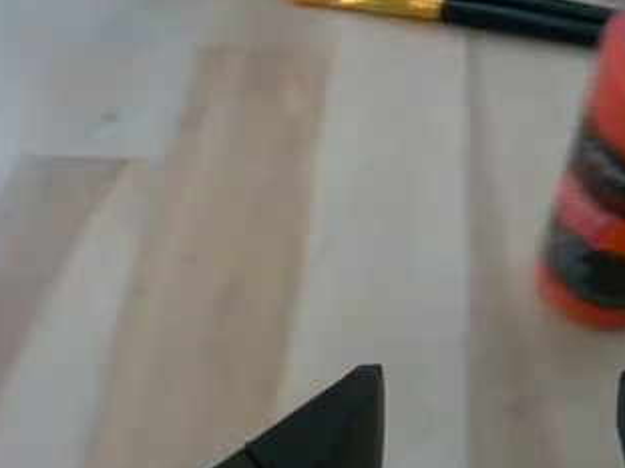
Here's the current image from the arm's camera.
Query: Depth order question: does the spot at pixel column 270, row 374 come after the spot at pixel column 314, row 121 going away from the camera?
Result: No.
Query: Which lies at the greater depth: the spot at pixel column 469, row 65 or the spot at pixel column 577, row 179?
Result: spot at pixel column 469, row 65
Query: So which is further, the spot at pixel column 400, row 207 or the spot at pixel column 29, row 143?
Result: spot at pixel column 29, row 143
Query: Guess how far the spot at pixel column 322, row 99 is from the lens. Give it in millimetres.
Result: 209
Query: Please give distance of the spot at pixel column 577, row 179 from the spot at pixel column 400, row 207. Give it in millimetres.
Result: 63
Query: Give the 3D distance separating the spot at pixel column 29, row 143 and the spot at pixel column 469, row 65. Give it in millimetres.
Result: 135
